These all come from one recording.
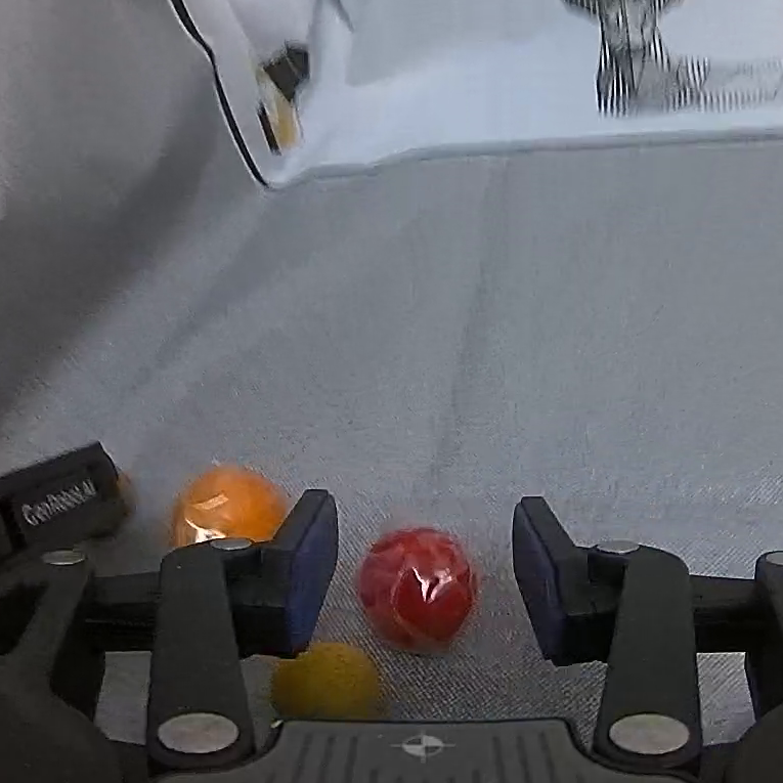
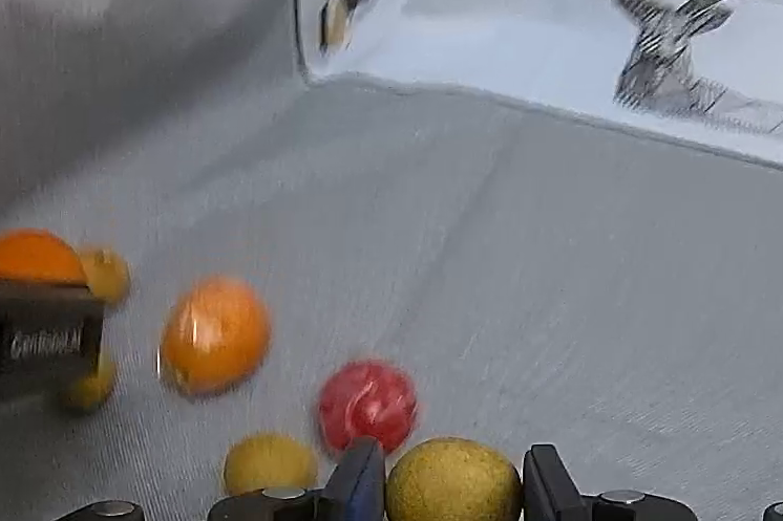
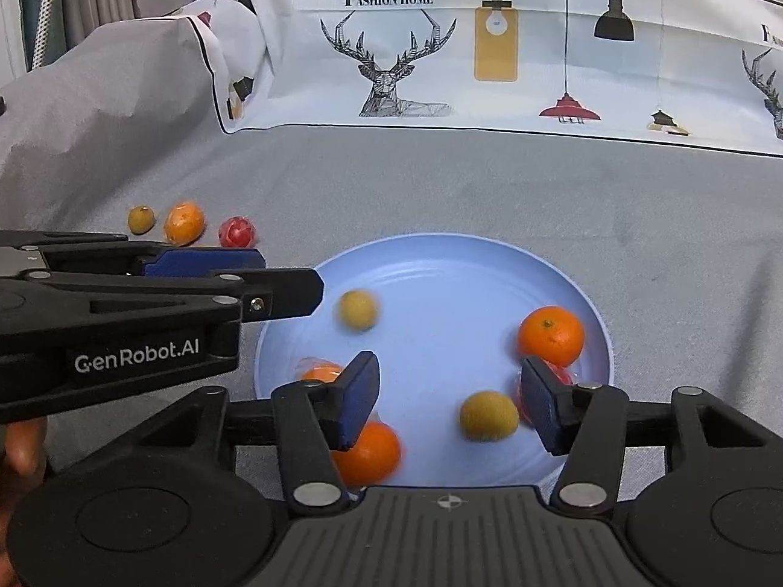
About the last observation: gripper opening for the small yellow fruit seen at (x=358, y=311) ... 2.5 centimetres
